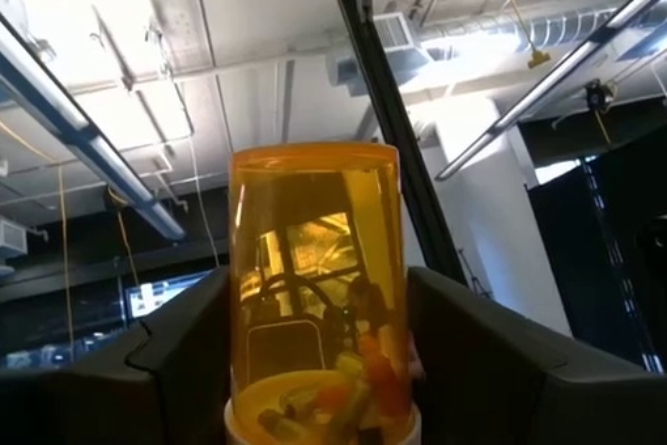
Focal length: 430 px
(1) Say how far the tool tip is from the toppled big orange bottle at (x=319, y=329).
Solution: about 2 centimetres
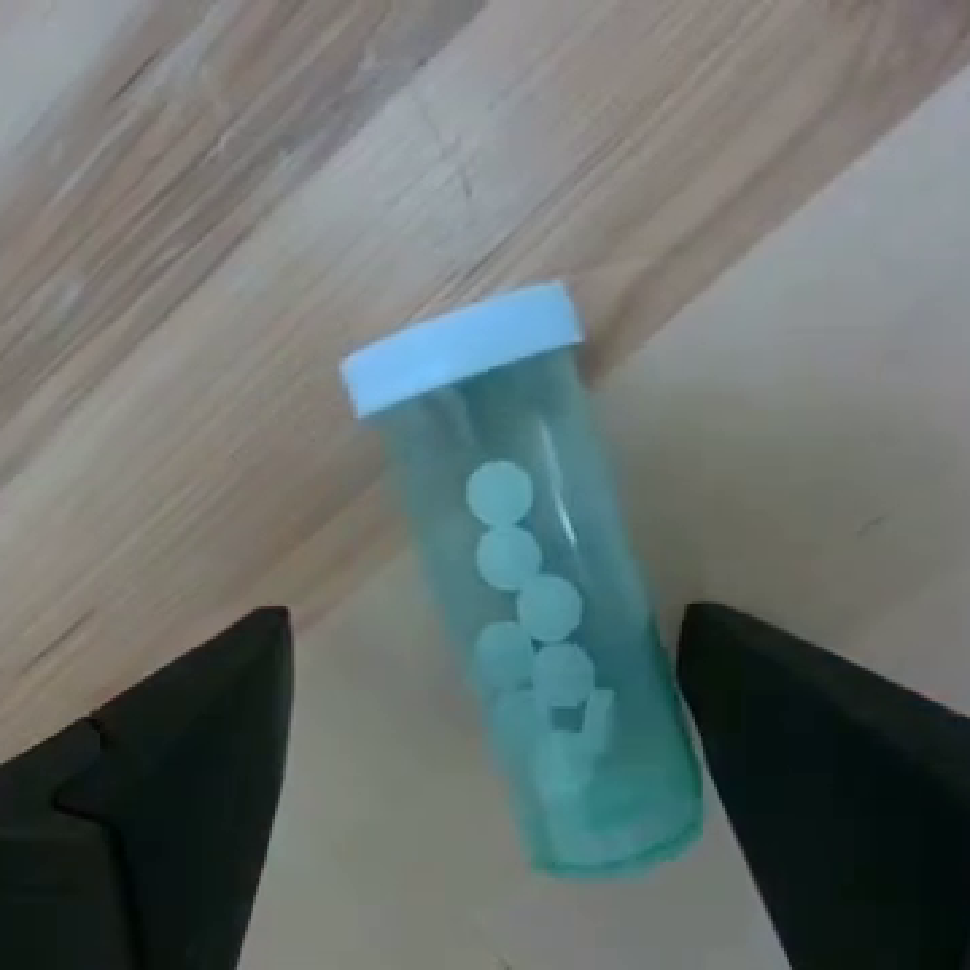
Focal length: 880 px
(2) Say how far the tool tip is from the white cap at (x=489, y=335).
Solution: about 4 centimetres
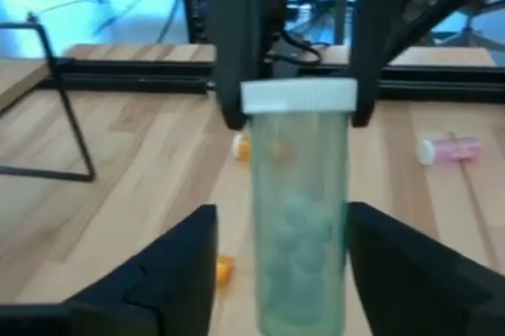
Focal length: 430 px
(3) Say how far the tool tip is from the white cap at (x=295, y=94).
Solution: about 4 centimetres
